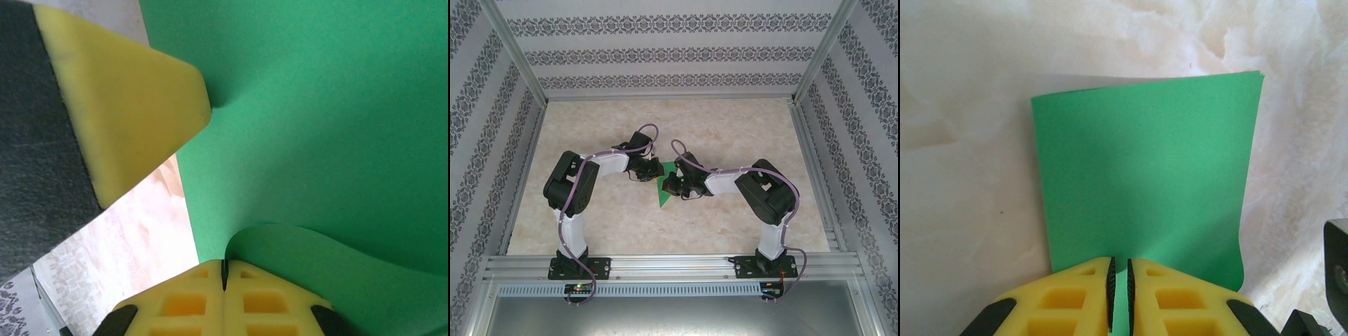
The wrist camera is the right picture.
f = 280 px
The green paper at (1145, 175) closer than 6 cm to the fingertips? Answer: Yes.
